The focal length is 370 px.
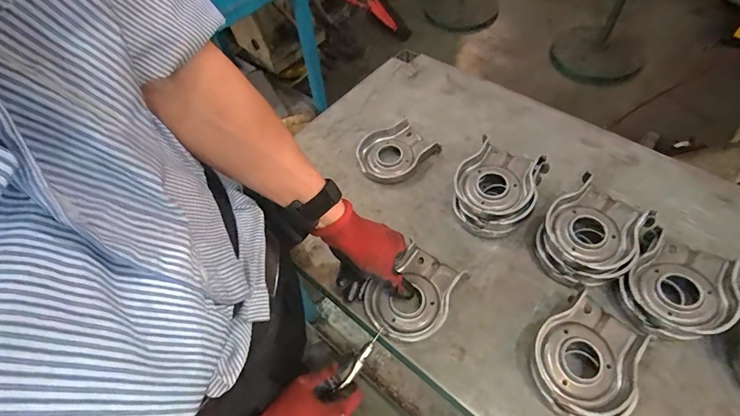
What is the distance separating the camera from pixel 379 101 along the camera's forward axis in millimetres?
713

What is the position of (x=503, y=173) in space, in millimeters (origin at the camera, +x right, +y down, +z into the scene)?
(189, -48, 528)

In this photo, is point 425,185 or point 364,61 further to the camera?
point 364,61

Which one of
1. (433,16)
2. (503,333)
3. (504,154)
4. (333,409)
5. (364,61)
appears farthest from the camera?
(433,16)

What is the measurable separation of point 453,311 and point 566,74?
2232mm

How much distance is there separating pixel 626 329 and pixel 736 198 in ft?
0.960

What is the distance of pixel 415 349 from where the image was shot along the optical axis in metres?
0.451

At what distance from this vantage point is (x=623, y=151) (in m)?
0.595

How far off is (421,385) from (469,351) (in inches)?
23.51

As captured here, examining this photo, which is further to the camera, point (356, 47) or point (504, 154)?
point (356, 47)

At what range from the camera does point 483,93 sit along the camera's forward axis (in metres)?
0.707

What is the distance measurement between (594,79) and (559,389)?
222.2 centimetres

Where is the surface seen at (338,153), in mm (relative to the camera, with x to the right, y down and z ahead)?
(-55, -95, 646)

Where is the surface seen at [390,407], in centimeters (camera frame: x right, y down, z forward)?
(5.8, 57.3, 106.7)

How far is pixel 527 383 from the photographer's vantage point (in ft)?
1.381

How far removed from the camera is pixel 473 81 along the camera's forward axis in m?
0.732

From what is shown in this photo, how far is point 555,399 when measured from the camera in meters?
0.389

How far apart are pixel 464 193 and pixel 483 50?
200.2cm

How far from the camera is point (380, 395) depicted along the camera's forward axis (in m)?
1.082

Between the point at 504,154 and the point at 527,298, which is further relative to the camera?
the point at 504,154

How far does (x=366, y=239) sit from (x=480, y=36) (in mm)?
2194

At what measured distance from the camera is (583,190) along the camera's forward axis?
0.489m

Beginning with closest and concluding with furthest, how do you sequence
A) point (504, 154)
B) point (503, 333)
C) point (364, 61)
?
1. point (503, 333)
2. point (504, 154)
3. point (364, 61)
